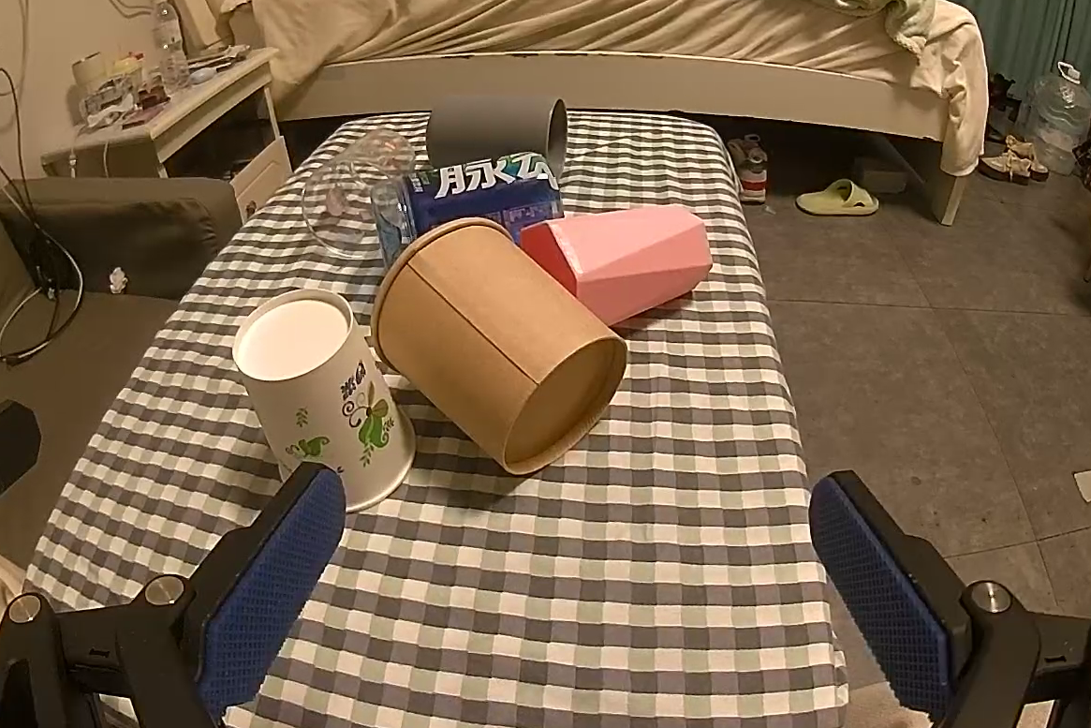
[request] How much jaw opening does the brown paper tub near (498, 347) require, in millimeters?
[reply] About 72 millimeters, judging by the image.
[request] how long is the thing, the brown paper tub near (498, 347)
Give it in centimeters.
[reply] around 11.7 centimeters
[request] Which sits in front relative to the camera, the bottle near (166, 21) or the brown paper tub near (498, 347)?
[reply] I'd say the brown paper tub.
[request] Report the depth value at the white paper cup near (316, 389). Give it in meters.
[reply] Depth: 0.200 meters.
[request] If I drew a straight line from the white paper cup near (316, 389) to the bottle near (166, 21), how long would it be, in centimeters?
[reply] It comes to 110.8 centimeters.
